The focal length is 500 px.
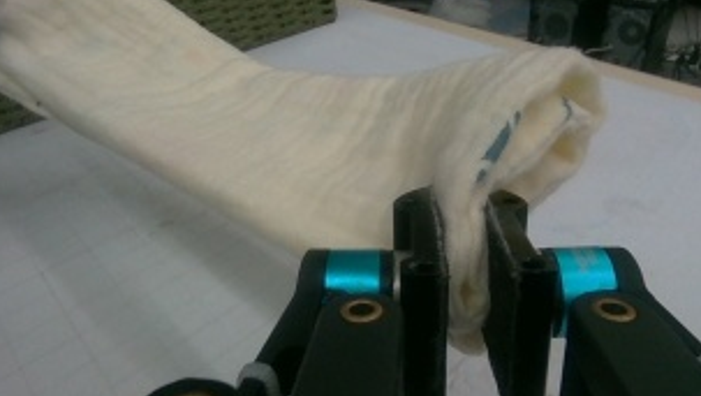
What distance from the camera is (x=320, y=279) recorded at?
7.9cm

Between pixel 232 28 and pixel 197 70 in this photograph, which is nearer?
pixel 197 70

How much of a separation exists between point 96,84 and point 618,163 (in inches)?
11.37

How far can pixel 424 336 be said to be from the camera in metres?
0.07

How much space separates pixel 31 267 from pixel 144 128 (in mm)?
131

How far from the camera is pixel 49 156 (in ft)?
1.25

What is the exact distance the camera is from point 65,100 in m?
0.23

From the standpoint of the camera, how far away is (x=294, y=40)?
536 millimetres

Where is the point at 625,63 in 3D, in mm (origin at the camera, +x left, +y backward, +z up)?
(-899, -1562, 440)

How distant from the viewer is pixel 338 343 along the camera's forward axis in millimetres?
60

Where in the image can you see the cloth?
(262, 144)

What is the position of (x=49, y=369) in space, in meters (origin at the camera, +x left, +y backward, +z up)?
(0.129, -0.227, -0.074)

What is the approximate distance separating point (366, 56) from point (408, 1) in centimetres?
257.3

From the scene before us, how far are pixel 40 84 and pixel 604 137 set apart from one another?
322mm

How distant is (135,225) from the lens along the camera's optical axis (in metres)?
0.30

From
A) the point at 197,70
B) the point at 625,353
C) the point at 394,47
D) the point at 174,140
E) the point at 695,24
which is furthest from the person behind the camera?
the point at 695,24

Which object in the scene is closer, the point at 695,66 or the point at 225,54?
the point at 225,54

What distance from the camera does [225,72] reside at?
0.22 meters
